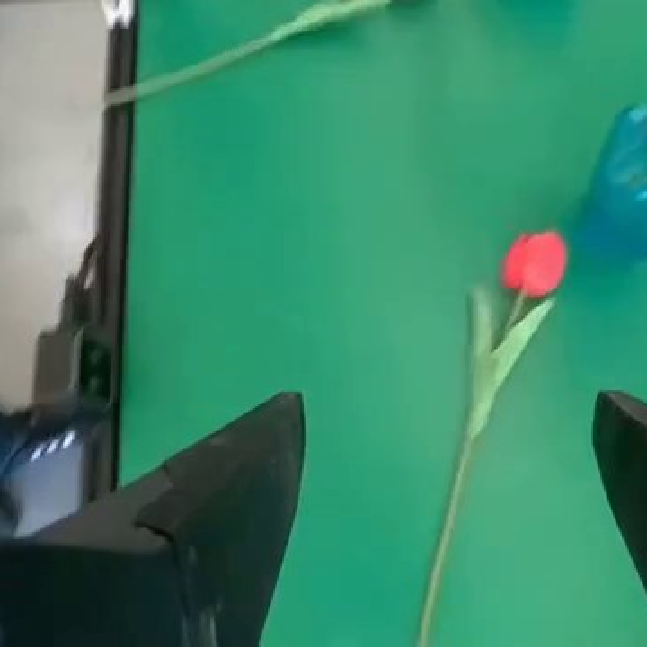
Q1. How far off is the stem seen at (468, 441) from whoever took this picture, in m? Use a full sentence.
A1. The camera sees the stem seen at (468, 441) at a depth of 0.384 m.

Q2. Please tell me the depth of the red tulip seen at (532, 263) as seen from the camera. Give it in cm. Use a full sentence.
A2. The depth of the red tulip seen at (532, 263) is 40.3 cm.

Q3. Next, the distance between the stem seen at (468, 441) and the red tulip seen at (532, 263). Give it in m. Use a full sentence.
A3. Between the stem seen at (468, 441) and the red tulip seen at (532, 263), the distance is 0.128 m.

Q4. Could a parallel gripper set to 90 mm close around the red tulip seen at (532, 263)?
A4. Yep

